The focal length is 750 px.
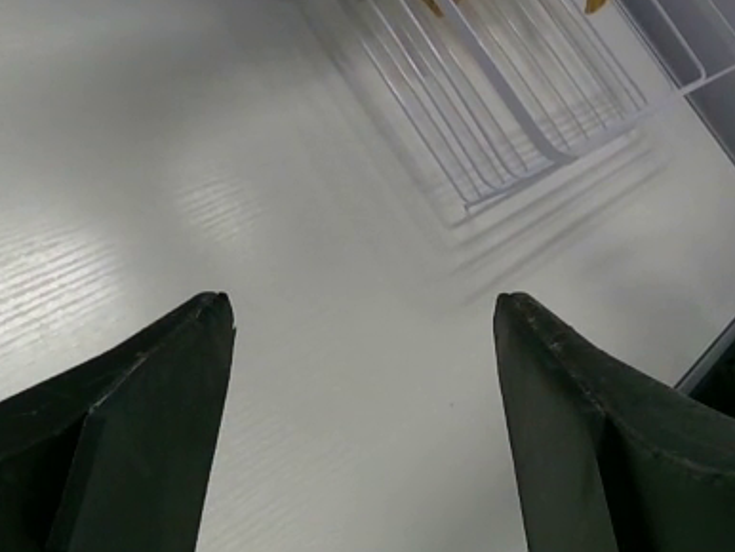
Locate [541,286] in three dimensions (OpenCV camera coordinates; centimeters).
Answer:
(12.7, 0.7, 54.0)

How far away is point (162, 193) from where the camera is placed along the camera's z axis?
42.1cm

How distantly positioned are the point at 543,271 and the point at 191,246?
26.3 cm

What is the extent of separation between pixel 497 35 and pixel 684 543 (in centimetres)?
63.4

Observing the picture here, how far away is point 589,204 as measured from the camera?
0.60 meters

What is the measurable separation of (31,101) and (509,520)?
1.183 feet

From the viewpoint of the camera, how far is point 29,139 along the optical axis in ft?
1.30

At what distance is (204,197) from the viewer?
43.4 centimetres

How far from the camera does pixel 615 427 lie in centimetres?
7.9

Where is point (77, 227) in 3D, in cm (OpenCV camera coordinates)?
(-15.1, -2.6, 39.0)

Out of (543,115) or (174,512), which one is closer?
(174,512)

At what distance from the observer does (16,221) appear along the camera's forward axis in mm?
375

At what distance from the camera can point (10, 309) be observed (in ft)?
1.18

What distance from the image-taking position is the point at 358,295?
458 millimetres

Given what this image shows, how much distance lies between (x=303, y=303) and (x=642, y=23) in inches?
23.14

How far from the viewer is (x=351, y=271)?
1.519 feet

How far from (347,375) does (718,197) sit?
1.535ft

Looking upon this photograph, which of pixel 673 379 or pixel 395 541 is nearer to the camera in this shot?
pixel 395 541

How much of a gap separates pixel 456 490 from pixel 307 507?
0.309 ft

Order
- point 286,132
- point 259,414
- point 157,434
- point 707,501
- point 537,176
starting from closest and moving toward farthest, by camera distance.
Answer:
point 707,501 < point 157,434 < point 259,414 < point 286,132 < point 537,176

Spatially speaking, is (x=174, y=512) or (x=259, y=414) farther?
(x=259, y=414)

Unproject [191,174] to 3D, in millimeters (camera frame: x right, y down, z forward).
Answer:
(-103, -60, 435)

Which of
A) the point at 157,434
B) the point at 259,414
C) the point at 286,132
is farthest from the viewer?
the point at 286,132
